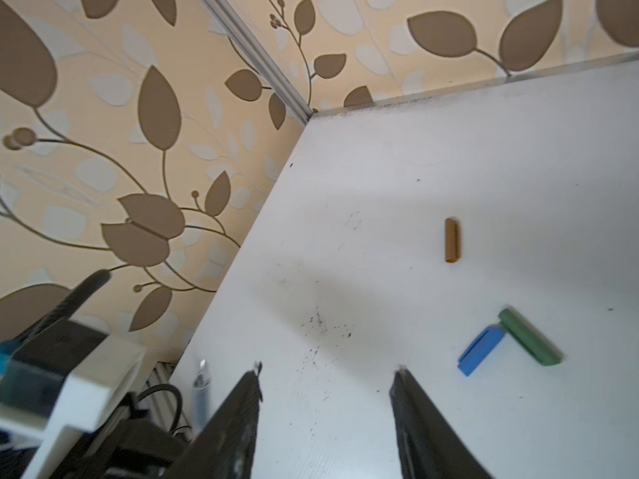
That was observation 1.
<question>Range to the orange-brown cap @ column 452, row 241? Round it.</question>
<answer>34 centimeters</answer>
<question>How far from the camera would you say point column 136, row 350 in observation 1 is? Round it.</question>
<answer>15 centimeters</answer>
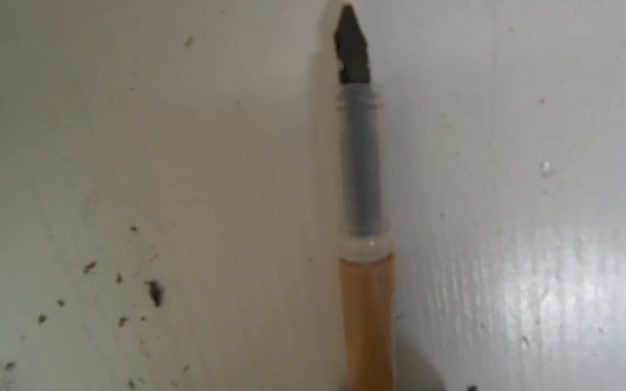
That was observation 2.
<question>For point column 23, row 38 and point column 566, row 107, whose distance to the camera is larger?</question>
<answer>point column 23, row 38</answer>
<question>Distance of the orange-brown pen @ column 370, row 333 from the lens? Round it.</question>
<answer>8 centimeters</answer>
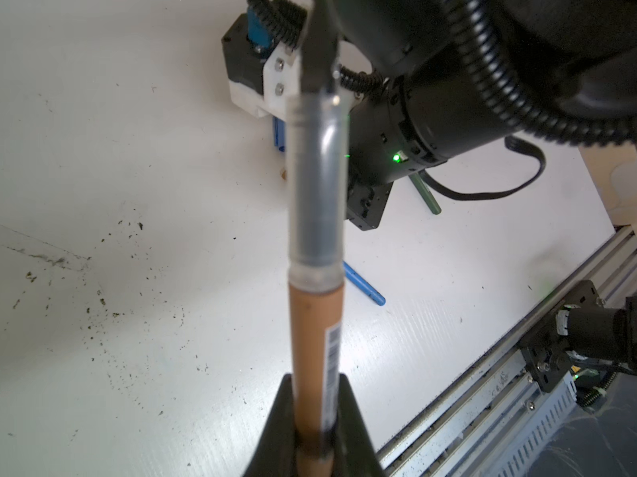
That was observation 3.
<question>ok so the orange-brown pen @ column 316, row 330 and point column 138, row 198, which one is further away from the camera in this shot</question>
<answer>point column 138, row 198</answer>
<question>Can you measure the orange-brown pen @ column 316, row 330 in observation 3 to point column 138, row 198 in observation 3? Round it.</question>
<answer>24 centimeters</answer>
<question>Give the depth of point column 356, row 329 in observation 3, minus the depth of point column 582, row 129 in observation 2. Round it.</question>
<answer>21 centimeters</answer>
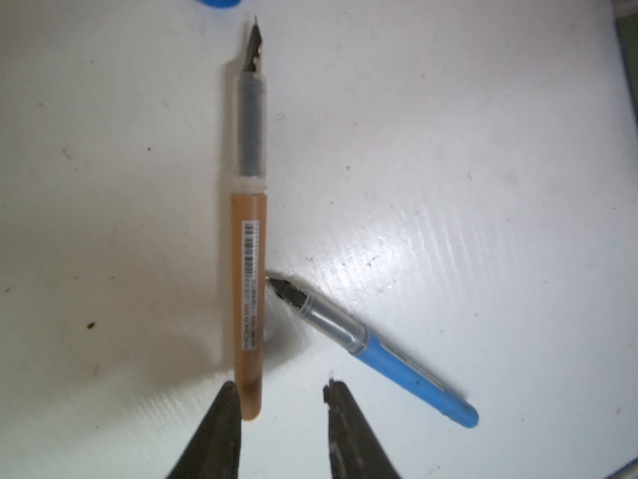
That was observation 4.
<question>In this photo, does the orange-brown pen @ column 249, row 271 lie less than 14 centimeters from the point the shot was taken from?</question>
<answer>yes</answer>
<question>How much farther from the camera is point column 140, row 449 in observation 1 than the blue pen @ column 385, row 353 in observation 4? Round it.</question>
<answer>6 centimeters</answer>
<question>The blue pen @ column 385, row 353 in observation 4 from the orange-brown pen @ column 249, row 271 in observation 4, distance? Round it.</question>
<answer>6 centimeters</answer>
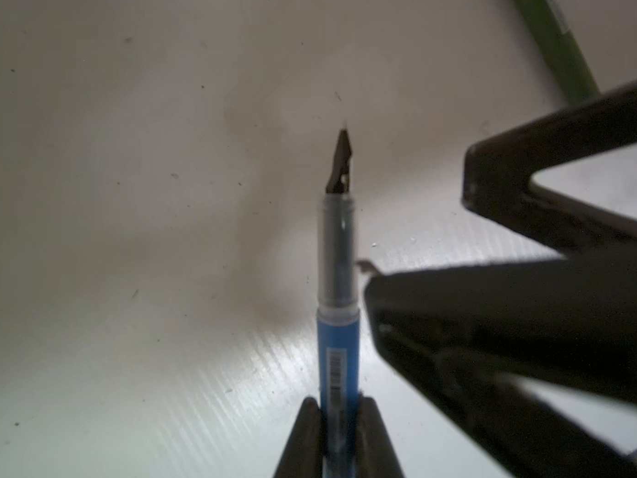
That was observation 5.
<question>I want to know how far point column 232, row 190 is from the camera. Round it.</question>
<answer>13 centimeters</answer>
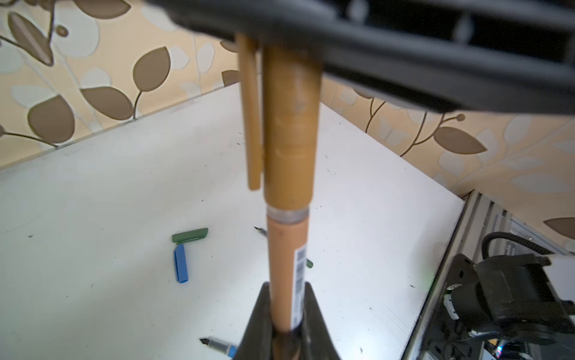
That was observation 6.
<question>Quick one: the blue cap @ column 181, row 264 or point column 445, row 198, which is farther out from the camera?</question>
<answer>point column 445, row 198</answer>
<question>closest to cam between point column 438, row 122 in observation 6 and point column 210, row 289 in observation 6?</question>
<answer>point column 210, row 289 in observation 6</answer>
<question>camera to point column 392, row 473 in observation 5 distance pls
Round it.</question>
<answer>6 centimeters</answer>
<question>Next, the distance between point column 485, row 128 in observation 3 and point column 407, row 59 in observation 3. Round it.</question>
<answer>5 centimeters</answer>
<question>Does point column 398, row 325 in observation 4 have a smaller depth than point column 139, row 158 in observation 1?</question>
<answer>yes</answer>
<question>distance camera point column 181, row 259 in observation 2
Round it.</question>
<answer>10 centimeters</answer>
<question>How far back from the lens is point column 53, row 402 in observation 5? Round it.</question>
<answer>14 centimeters</answer>
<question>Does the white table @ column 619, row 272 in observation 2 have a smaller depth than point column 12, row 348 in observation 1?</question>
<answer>yes</answer>
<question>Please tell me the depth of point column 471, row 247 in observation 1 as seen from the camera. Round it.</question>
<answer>34 centimeters</answer>
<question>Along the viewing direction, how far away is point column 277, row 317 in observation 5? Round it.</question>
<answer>14 centimeters</answer>
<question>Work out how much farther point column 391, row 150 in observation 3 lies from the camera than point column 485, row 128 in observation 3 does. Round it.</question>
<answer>4 centimeters</answer>
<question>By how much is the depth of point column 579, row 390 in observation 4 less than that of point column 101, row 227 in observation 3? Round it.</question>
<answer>4 centimeters</answer>
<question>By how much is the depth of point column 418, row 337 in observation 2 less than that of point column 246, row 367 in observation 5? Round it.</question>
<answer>5 centimeters</answer>
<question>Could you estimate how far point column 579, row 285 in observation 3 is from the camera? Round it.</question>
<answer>42 centimeters</answer>
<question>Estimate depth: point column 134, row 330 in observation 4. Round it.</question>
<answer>9 centimeters</answer>
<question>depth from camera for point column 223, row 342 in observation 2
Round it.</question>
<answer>10 centimeters</answer>
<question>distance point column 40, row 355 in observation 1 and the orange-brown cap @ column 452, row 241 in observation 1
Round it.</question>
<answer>37 centimeters</answer>
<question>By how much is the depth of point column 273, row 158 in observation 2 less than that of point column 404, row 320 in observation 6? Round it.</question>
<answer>24 centimeters</answer>
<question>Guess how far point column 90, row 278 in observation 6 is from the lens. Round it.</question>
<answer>31 centimeters</answer>
